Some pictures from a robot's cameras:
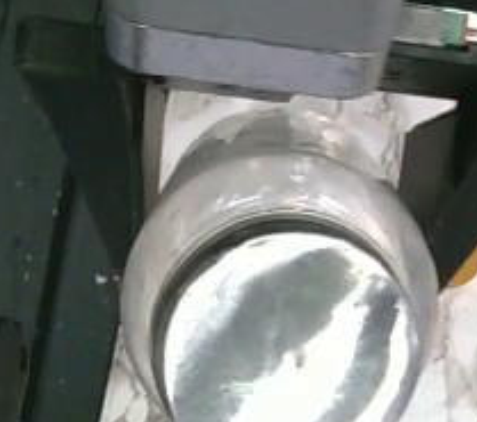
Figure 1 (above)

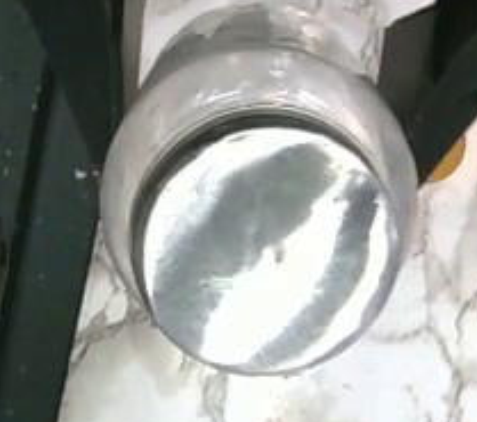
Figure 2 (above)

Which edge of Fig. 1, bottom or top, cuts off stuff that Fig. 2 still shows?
bottom
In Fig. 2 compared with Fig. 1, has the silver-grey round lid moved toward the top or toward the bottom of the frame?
toward the top
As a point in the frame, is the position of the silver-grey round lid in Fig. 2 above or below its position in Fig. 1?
above
